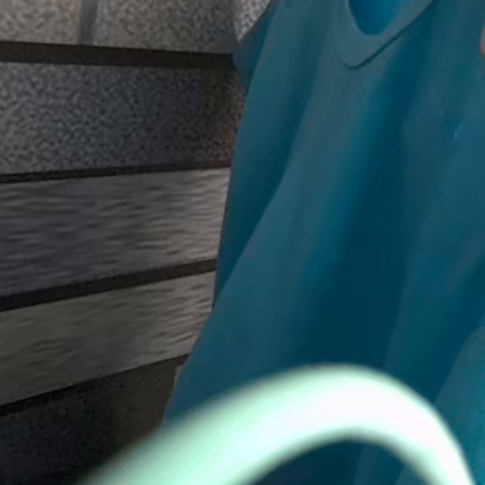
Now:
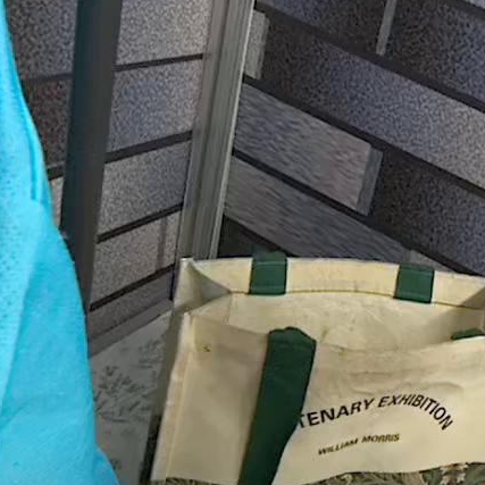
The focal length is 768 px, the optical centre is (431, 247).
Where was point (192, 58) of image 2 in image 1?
out of view
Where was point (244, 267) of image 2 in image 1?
out of view
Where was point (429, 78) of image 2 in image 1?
out of view
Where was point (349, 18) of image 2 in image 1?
out of view
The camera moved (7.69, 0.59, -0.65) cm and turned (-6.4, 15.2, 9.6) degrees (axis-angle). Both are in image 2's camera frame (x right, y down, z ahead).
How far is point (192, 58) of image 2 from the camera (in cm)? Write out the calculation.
Same point in image 1: out of view, so can't triangulate
Depth: about 88.4 cm
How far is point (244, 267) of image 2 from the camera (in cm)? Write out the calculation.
Same point in image 1: out of view, so can't triangulate
Depth: about 68.0 cm
